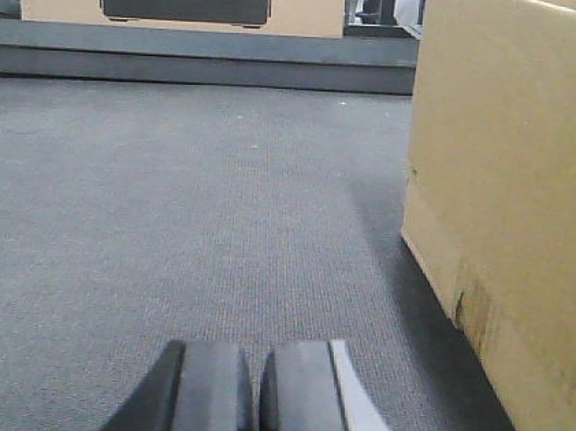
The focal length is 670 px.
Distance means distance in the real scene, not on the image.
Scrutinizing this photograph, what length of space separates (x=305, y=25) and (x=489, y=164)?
64.7 centimetres

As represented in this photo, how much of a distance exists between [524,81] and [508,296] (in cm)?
10.2

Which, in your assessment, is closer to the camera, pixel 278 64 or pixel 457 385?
pixel 457 385

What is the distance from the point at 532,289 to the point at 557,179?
53 millimetres

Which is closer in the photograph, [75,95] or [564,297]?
[564,297]

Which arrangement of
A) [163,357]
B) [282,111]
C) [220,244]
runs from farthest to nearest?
1. [282,111]
2. [220,244]
3. [163,357]

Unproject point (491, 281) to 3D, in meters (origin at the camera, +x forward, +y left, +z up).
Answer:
(0.358, -0.104, -0.033)

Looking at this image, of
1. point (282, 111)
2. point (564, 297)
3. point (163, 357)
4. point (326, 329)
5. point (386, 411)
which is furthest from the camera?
point (282, 111)

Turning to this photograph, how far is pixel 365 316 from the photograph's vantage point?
0.429m

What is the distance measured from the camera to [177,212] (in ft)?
1.828

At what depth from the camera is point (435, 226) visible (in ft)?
1.487

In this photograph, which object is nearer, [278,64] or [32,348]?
[32,348]

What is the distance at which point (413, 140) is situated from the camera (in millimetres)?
501

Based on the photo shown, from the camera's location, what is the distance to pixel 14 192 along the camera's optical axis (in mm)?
572

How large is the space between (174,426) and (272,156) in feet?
2.076

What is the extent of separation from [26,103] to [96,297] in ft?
1.648

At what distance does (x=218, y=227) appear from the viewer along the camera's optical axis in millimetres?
534

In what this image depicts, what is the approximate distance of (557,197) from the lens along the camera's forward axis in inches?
11.23

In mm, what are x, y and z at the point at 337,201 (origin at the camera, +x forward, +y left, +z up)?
(605, -44, 12)

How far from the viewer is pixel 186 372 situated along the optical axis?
0.091 m

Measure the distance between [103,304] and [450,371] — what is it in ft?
0.688

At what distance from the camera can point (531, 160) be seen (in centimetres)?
30.9

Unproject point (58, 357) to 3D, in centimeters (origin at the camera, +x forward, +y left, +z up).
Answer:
(36.8, 12.6, -7.8)
